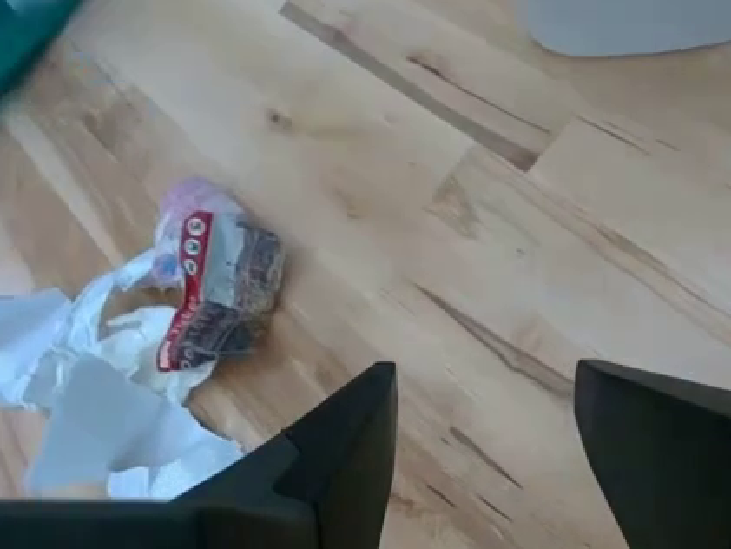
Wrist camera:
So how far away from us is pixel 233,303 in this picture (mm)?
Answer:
281 millimeters
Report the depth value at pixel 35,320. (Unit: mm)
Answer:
336 millimeters
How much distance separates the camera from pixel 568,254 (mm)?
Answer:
229 millimeters
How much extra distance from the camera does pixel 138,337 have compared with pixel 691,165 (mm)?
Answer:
78 millimeters
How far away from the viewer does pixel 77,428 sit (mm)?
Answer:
274 millimeters
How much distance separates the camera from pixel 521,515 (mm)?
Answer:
210 millimeters
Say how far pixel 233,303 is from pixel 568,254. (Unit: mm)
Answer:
159 millimeters
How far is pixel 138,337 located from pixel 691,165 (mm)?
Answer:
269 millimeters
